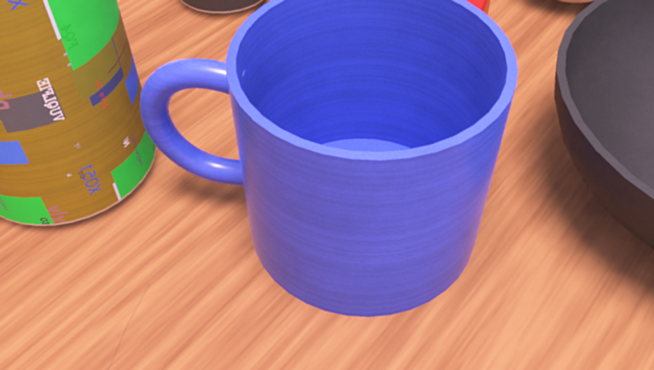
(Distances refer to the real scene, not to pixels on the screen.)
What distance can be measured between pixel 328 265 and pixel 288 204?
27mm

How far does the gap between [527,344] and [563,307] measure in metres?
0.021

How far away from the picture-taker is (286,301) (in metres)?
0.238

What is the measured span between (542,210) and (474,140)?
0.097 metres

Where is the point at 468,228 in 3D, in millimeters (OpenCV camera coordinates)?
(47, 14, 220)

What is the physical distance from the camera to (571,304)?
0.775ft

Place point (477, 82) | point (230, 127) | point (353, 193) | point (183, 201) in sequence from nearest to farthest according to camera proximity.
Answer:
point (353, 193)
point (477, 82)
point (183, 201)
point (230, 127)

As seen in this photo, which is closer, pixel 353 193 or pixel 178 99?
pixel 353 193

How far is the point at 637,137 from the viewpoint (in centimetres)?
28.4

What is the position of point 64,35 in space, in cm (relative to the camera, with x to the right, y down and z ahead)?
(-8.1, -4.7, 20.7)

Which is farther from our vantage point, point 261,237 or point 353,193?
point 261,237

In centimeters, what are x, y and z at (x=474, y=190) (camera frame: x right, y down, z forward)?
(4.5, 0.2, 20.4)

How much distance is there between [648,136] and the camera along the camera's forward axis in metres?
0.285

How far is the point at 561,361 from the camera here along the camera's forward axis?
0.222 meters

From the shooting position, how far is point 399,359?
0.731ft

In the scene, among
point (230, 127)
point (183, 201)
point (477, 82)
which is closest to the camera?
point (477, 82)

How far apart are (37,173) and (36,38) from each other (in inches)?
2.17

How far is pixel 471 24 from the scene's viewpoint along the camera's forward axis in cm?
22.1

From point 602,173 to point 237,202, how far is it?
0.447 ft

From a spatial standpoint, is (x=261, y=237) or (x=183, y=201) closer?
(x=261, y=237)

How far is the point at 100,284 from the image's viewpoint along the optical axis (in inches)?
9.60

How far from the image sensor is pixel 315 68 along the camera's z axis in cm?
25.3

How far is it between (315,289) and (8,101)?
0.381 feet
